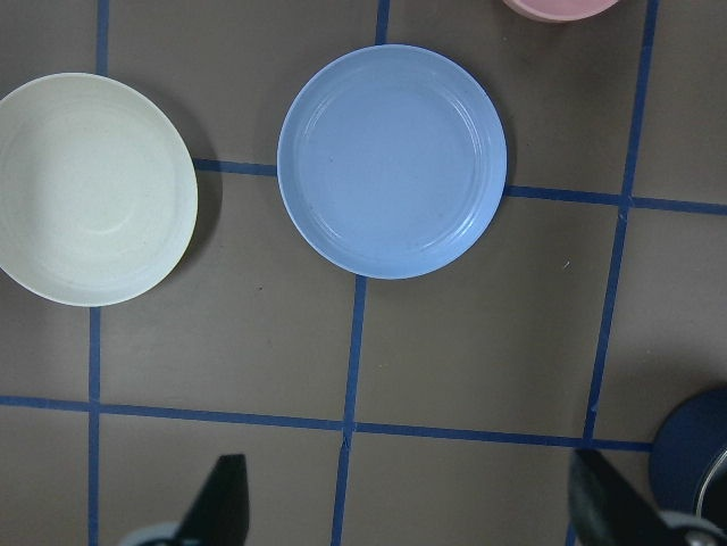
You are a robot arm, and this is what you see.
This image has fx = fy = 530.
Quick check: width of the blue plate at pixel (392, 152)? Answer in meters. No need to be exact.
Around 0.20 meters across.

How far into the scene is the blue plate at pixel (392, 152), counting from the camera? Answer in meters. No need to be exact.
That's 0.48 meters.

